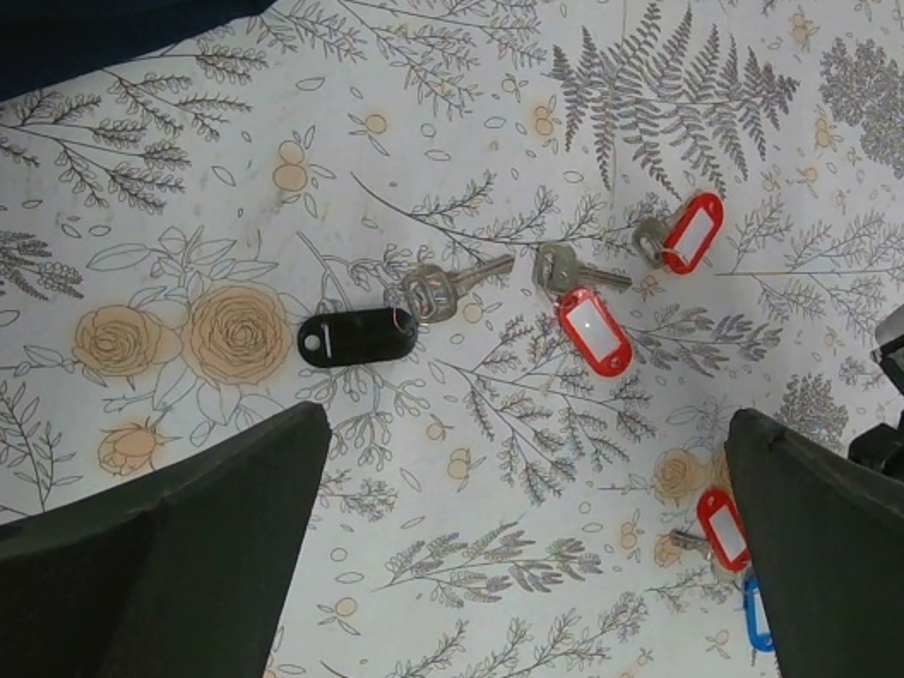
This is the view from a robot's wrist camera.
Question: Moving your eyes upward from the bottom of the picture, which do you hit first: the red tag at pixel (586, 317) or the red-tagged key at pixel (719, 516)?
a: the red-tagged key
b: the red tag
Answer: a

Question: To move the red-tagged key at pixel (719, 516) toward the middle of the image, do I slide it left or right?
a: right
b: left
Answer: b

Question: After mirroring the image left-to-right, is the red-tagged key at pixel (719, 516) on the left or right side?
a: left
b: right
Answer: a

